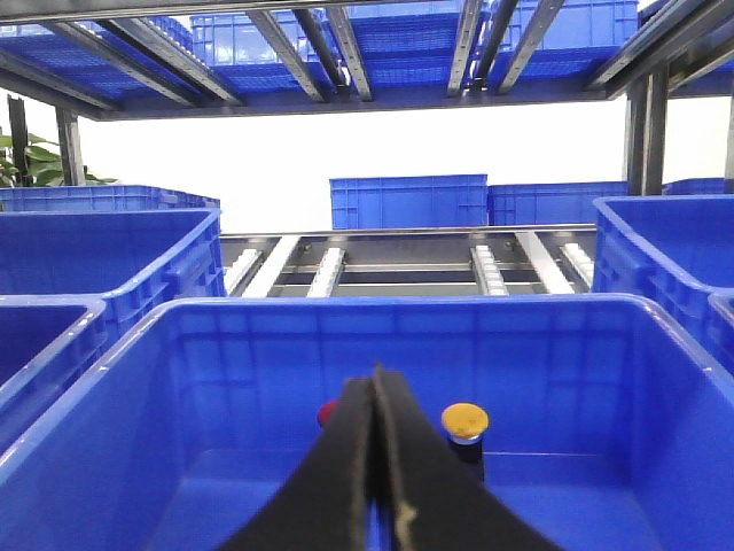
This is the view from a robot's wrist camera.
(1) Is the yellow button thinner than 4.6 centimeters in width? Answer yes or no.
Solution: yes
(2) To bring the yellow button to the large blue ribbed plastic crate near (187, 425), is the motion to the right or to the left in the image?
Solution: left
